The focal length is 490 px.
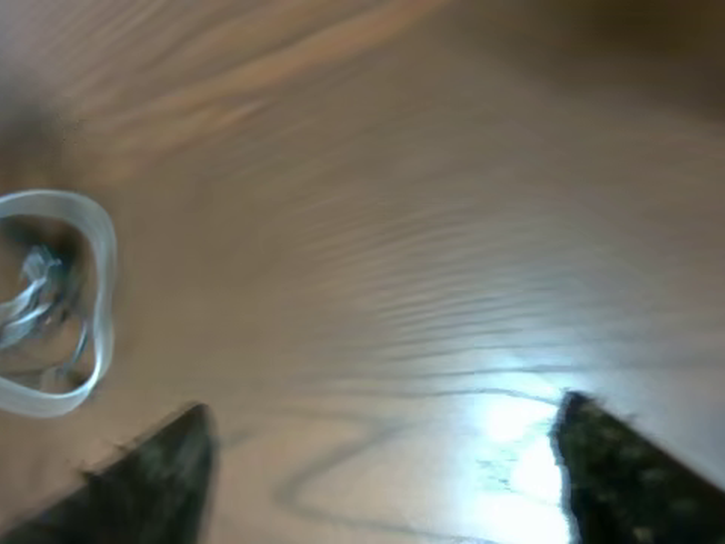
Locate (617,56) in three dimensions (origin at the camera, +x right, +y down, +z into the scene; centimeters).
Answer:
(9.6, -8.1, 18.0)

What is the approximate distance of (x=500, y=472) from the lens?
0.233 meters

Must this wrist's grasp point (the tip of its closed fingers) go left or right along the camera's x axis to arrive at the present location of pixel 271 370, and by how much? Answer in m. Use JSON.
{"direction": "left", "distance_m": 0.056}

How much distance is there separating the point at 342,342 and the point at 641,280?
0.145 meters

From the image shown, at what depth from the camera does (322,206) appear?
0.254m

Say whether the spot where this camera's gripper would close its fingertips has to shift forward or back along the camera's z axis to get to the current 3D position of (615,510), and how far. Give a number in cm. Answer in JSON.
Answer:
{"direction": "back", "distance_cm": 2.9}

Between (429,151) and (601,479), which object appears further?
(429,151)

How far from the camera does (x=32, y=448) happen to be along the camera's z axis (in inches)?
17.71

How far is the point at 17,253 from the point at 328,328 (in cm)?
29.9

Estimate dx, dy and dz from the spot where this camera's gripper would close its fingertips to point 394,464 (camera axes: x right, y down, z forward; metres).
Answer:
(0.016, 0.068, 0.166)

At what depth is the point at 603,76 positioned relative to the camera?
0.602ft

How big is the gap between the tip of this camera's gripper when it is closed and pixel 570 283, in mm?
140

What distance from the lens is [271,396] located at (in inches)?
11.64

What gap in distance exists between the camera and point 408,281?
238mm

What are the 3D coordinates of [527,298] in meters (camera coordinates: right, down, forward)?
(0.072, 0.012, 0.212)

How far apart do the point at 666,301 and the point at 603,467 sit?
0.143 metres

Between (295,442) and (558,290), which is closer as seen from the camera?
(558,290)

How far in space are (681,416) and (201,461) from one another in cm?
18.7

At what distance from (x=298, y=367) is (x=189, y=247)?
10.3cm

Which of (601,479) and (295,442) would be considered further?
(295,442)

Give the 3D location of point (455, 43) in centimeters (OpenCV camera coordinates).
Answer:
(4.0, -9.8, 20.8)

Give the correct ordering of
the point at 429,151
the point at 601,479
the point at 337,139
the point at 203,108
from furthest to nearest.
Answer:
the point at 203,108, the point at 337,139, the point at 429,151, the point at 601,479

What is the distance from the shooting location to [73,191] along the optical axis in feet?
1.157

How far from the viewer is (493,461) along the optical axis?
0.234 metres

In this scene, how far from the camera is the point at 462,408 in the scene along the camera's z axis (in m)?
0.236

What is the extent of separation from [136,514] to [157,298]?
0.911 ft

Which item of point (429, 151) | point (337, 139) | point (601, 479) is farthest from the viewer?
point (337, 139)
